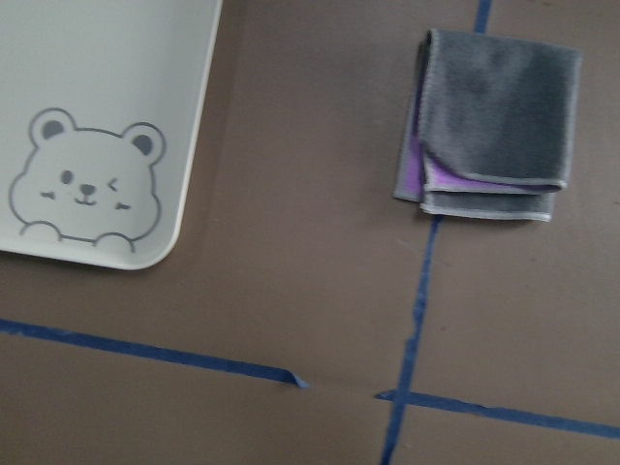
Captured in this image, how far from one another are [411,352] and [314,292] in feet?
0.290

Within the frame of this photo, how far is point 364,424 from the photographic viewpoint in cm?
34.5

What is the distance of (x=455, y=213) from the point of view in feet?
1.112

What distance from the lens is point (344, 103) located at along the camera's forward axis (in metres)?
0.348

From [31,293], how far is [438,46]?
1.169 feet

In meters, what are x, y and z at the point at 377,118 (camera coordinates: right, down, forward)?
(0.051, -0.087, 0.348)

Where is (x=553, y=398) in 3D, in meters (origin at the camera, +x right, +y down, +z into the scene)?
(0.190, 0.132, 0.351)

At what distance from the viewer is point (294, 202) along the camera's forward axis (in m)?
0.345

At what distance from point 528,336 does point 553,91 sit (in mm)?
188

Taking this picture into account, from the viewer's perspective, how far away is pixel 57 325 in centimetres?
33.7

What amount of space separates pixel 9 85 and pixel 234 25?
0.177 metres

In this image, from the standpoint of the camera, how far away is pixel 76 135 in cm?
33.9

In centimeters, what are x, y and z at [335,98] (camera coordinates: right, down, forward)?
(1.9, -10.3, 34.7)

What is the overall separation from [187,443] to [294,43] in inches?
12.49

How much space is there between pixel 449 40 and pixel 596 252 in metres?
0.202

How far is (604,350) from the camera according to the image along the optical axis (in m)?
0.352

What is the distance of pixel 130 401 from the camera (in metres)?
0.339

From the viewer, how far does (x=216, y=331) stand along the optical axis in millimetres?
342
